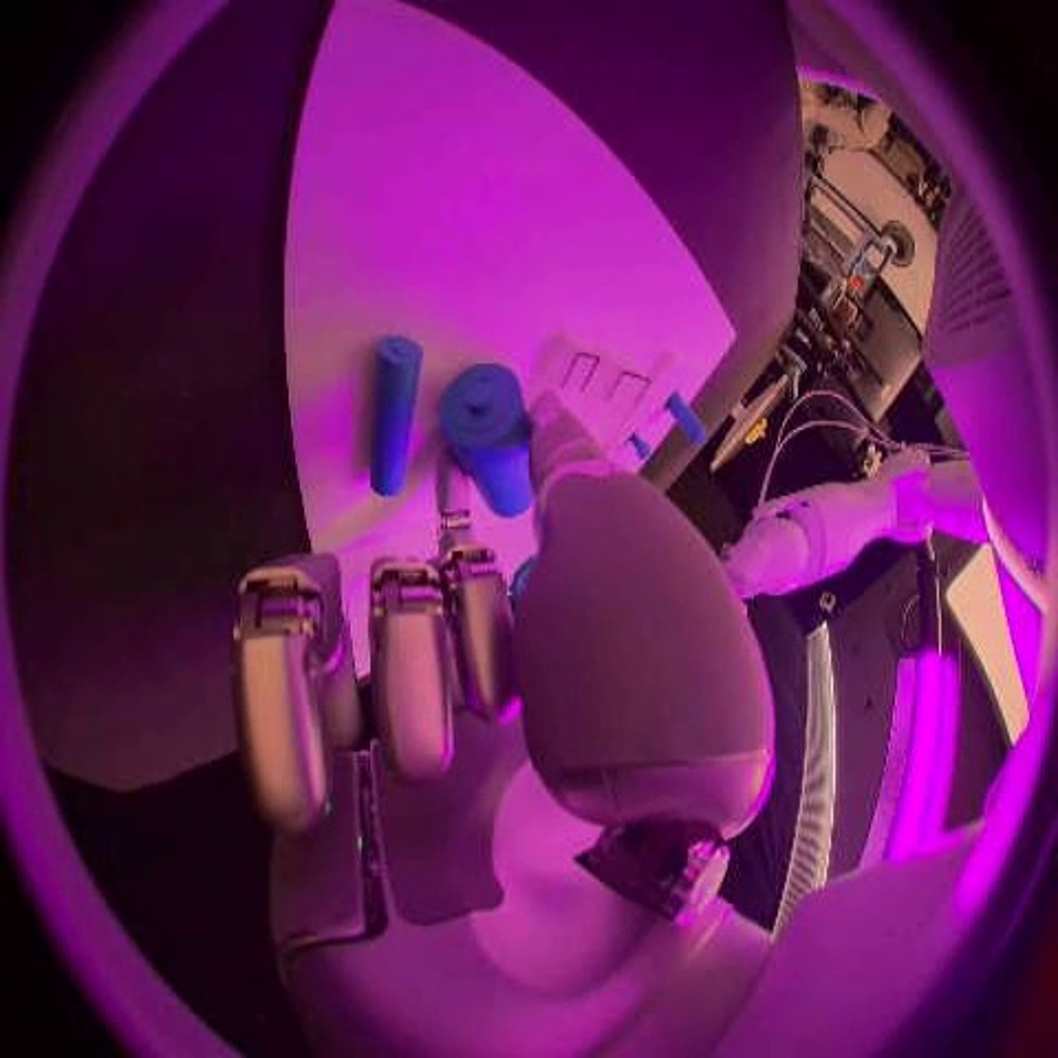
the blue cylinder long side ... 5 cm
